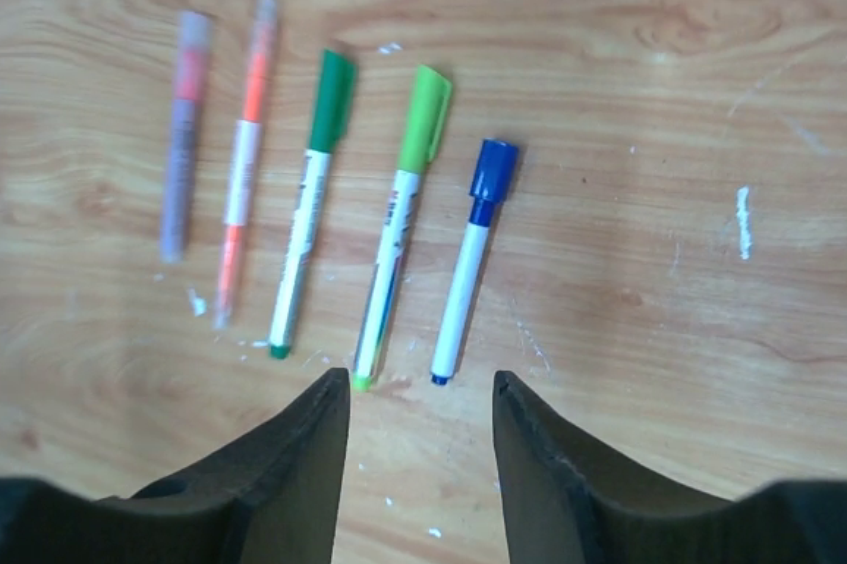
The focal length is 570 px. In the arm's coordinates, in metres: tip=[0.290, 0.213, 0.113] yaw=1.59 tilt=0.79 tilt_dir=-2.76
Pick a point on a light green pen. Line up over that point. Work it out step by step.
Light green pen: at (431, 87)
Where the gripper would land: (491, 322)
Error right in the image ≈ -0.023 m
Error up in the image ≈ 0.095 m
Image right, in the arm's axes = (cos(yaw), sin(yaw)) = (cos(1.59), sin(1.59)) = (-0.019, 1.000)
Image up, in the arm's axes = (-sin(yaw), cos(yaw)) = (-1.000, -0.019)
Move = error right * image right + error up * image up = -0.023 * (-0.019, 1.000) + 0.095 * (-1.000, -0.019) = (-0.095, -0.025) m
Target = tip + move = (0.290, 0.213) + (-0.095, -0.025) = (0.195, 0.188) m
Length of the move = sqrt((-0.095)^2 + (-0.025)^2) = 0.098 m
Already lined up (within 0.02 m)? 0.098 >= 0.02, so no
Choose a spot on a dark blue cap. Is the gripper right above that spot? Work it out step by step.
Dark blue cap: at (498, 156)
Where the gripper would land: (491, 322)
Error right in the image ≈ 0.005 m
Error up in the image ≈ 0.068 m
Image right, in the arm's axes = (cos(yaw), sin(yaw)) = (cos(1.59), sin(1.59)) = (-0.019, 1.000)
Image up, in the arm's axes = (-sin(yaw), cos(yaw)) = (-1.000, -0.019)
Move = error right * image right + error up * image up = 0.005 * (-0.019, 1.000) + 0.068 * (-1.000, -0.019) = (-0.068, 0.004) m
Target = tip + move = (0.290, 0.213) + (-0.068, 0.004) = (0.222, 0.217) m
Length of the move = sqrt((-0.068)^2 + 0.004^2) = 0.068 m
Lined up (within 0.02 m)? 0.068 >= 0.02, so no
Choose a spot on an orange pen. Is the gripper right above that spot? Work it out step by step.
Orange pen: at (248, 131)
Where the gripper would land: (491, 322)
Error right in the image ≈ -0.112 m
Error up in the image ≈ 0.084 m
Image right, in the arm's axes = (cos(yaw), sin(yaw)) = (cos(1.59), sin(1.59)) = (-0.019, 1.000)
Image up, in the arm's axes = (-sin(yaw), cos(yaw)) = (-1.000, -0.019)
Move = error right * image right + error up * image up = -0.112 * (-0.019, 1.000) + 0.084 * (-1.000, -0.019) = (-0.082, -0.114) m
Target = tip + move = (0.290, 0.213) + (-0.082, -0.114) = (0.208, 0.099) m
Length of the move = sqrt((-0.082)^2 + (-0.114)^2) = 0.140 m
Lined up (within 0.02 m)? 0.140 >= 0.02, so no
